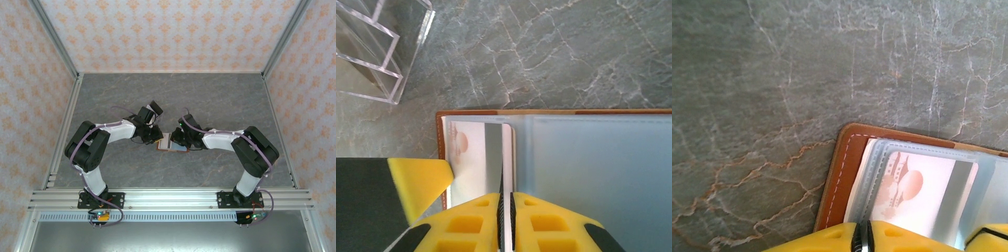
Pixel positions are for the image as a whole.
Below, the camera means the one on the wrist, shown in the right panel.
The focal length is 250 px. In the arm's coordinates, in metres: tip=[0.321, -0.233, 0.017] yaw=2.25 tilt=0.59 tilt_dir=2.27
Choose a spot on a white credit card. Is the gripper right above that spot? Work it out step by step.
White credit card: pixel (924, 184)
Where the gripper would land: (861, 232)
Error right in the picture ~ 0.031 m
Error up in the picture ~ 0.011 m
Picture right, in the arm's axes = (cos(yaw), sin(yaw)) = (cos(2.25), sin(2.25)) = (-0.628, 0.778)
Picture up, in the arm's axes = (-sin(yaw), cos(yaw)) = (-0.778, -0.628)
Move = error right * picture right + error up * picture up = 0.031 * (-0.628, 0.778) + 0.011 * (-0.778, -0.628) = (-0.028, 0.017) m
Goal = tip + move = (0.321, -0.233) + (-0.028, 0.017) = (0.293, -0.216) m
Distance to move = sqrt((-0.028)**2 + 0.017**2) = 0.033 m
Lined up (within 0.02 m)? 0.033 >= 0.02, so no
